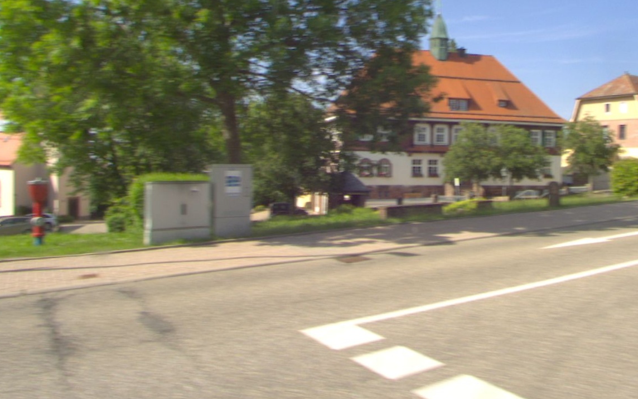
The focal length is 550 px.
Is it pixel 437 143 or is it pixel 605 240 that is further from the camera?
pixel 437 143

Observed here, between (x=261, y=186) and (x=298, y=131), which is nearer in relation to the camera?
(x=298, y=131)

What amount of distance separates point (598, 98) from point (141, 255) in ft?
237

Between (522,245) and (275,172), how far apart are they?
36957mm

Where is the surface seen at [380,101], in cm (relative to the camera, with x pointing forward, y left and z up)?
(1202, -137, 210)

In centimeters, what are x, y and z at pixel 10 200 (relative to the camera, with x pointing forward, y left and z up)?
(8034, 4189, 10)

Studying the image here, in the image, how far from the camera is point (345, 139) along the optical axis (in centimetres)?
1630

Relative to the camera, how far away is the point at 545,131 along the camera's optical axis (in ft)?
205

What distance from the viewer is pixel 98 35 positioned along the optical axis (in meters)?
10.3

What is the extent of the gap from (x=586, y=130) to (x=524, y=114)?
835 centimetres

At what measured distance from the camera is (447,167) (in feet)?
170

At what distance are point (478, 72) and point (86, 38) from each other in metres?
61.4

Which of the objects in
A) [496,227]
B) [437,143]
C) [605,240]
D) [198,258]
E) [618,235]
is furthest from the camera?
[437,143]

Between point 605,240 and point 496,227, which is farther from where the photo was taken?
point 496,227

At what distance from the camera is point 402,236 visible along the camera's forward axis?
35.7ft

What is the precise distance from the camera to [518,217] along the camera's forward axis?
14.0 m

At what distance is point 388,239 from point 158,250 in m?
4.16

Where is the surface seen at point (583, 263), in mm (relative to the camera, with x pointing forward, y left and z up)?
(7793, -3915, -924)

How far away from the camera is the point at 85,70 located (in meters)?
9.53

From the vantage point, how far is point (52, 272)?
8093 millimetres

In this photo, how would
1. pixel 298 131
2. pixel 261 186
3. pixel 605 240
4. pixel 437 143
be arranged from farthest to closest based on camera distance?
pixel 437 143
pixel 261 186
pixel 298 131
pixel 605 240

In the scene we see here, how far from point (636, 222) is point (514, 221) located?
10.5ft

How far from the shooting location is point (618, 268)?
7.42 m
